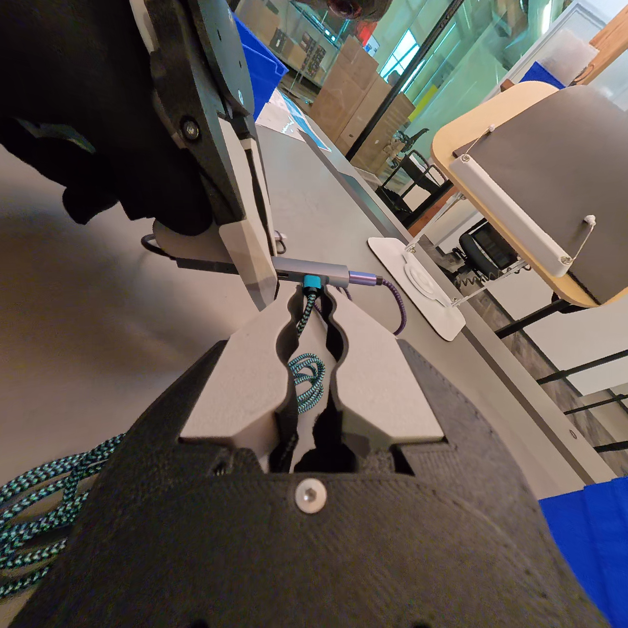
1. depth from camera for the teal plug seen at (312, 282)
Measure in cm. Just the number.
14.9
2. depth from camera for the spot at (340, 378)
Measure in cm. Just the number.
7.9
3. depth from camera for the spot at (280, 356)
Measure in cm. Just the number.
9.4
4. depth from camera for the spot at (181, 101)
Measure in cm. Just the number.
9.4
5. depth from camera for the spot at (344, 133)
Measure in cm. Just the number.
311.5
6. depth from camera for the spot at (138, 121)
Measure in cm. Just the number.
9.9
